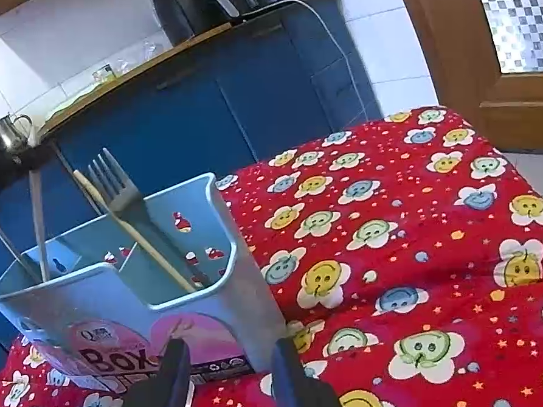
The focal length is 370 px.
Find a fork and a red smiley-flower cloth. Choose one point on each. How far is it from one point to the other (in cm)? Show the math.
Fork: pixel (106, 171), depth ≈ 22.7 cm
Red smiley-flower cloth: pixel (430, 287), depth ≈ 21.3 cm
Difference across the image ≈ 22.0 cm
Depth difference = 22.7 - 21.3 = 1.4 cm
Total distance = √(difference across the image² + depth difference²) = √(22.0² + 1.4²) = 22.0 cm
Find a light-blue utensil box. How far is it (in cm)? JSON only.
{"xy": [103, 320], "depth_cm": 20.6}
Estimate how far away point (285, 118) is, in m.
1.126
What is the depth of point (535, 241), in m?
0.177
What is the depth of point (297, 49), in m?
1.119
